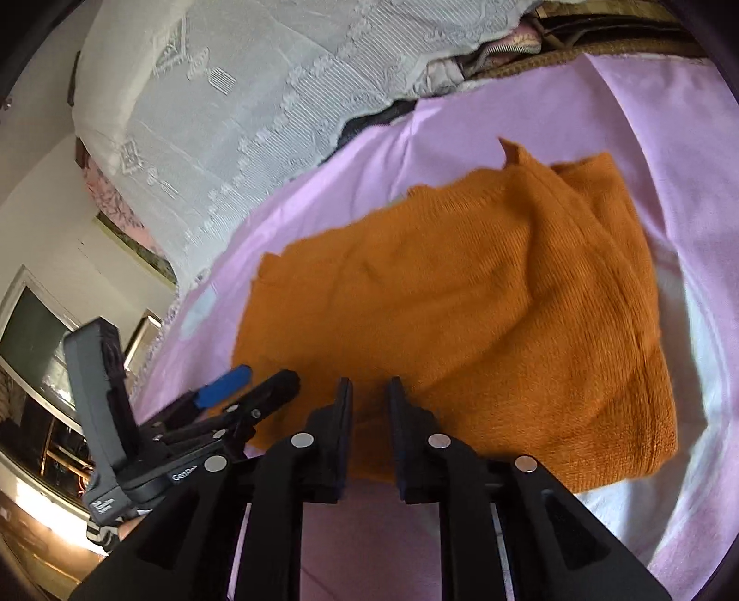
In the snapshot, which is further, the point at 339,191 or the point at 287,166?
the point at 287,166

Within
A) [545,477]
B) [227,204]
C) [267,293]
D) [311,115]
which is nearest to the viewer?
[545,477]

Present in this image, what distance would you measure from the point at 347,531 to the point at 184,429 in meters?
0.104

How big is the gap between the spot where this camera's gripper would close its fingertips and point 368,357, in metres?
0.017

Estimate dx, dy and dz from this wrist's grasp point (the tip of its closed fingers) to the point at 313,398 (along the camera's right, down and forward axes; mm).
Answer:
(-34, 11, 22)

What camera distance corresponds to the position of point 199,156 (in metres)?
0.576

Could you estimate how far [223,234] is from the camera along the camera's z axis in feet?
2.574

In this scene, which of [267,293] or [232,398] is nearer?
[232,398]

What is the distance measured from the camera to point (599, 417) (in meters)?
0.062

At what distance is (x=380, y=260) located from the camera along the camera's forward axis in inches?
6.51

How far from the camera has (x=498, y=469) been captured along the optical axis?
0.230ft

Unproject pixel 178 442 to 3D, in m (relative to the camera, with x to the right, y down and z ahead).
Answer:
(-0.107, 0.071, 0.118)

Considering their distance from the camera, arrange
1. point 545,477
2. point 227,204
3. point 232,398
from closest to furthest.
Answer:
point 545,477 < point 232,398 < point 227,204

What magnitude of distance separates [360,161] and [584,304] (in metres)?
0.367

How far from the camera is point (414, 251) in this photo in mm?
154

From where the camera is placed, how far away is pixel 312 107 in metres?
0.460

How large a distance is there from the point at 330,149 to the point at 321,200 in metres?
0.237

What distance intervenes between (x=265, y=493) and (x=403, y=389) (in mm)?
71

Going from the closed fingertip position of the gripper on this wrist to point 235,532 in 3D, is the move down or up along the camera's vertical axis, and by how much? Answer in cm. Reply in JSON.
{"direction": "down", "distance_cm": 2.3}

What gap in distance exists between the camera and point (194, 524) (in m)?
0.043

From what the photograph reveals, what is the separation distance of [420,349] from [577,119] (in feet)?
0.735

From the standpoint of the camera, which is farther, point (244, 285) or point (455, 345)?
point (244, 285)

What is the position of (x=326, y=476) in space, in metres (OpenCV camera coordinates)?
(-0.013, 0.046, 0.070)

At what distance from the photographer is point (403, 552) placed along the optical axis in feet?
0.272

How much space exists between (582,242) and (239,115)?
2.293 ft

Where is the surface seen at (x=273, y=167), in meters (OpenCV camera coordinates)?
(-0.241, -0.356, 0.597)

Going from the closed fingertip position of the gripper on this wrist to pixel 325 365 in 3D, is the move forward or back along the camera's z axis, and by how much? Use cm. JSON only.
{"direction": "forward", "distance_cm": 2.5}
